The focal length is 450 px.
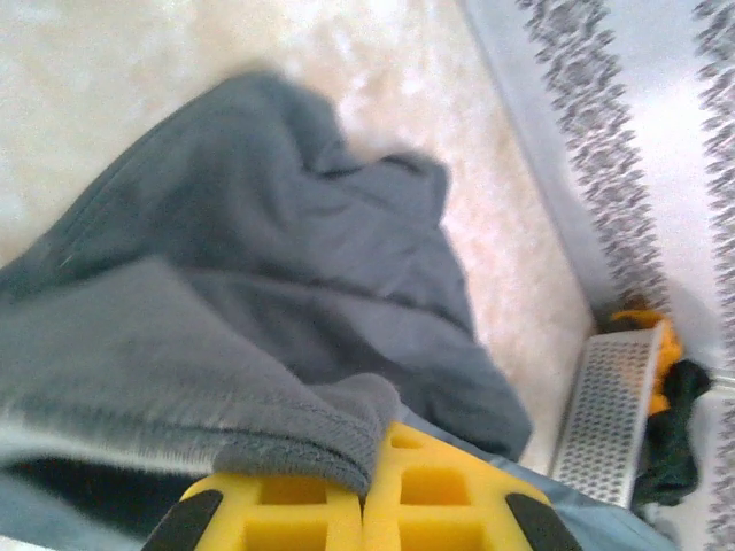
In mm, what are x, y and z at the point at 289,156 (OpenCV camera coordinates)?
(-43, -75, 276)

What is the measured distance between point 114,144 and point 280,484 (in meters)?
0.205

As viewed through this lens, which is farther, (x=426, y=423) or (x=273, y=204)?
(x=426, y=423)

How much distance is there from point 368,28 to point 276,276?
0.204 meters

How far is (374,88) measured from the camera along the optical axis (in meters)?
0.345

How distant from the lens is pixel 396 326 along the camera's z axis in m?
0.345

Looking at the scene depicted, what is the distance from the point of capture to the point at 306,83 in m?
0.296

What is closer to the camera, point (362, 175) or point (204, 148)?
point (204, 148)

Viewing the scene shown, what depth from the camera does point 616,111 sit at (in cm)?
47.7

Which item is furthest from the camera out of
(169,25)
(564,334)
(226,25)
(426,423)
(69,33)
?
(564,334)

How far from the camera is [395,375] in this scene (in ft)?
1.140

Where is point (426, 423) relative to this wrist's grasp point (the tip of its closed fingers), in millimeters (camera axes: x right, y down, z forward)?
(54, 84, 276)

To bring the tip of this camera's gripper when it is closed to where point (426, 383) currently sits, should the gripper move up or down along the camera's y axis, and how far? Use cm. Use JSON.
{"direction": "down", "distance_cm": 5.2}

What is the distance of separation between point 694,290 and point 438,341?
50.1 cm

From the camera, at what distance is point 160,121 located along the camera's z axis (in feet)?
0.758

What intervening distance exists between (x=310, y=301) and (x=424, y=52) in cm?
24.6

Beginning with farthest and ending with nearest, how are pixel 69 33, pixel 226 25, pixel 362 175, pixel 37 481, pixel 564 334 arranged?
pixel 564 334
pixel 362 175
pixel 226 25
pixel 69 33
pixel 37 481

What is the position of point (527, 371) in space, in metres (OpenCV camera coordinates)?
(0.215, 0.118, 0.577)

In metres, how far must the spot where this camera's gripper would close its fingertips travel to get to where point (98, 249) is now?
0.173

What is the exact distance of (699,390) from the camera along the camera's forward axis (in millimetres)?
709

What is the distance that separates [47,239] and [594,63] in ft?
1.601

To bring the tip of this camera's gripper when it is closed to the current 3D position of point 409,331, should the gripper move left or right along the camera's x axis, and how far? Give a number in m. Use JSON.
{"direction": "right", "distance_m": 0.038}

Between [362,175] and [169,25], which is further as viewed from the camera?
[362,175]

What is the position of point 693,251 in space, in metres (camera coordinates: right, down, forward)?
(0.439, -0.036, 0.589)

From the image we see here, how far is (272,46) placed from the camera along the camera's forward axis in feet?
0.909

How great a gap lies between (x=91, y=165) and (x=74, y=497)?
0.481 ft

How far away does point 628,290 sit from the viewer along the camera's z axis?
2.331 feet
